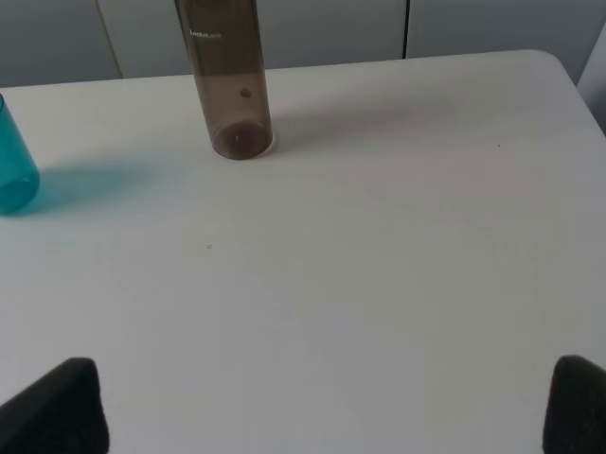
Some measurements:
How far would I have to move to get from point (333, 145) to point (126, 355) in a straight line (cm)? 28.5
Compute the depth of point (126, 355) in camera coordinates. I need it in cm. 42.0
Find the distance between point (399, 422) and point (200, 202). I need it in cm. 26.8
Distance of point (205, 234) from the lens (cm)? 50.2
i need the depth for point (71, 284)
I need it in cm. 47.5
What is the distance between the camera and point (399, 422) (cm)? 36.8
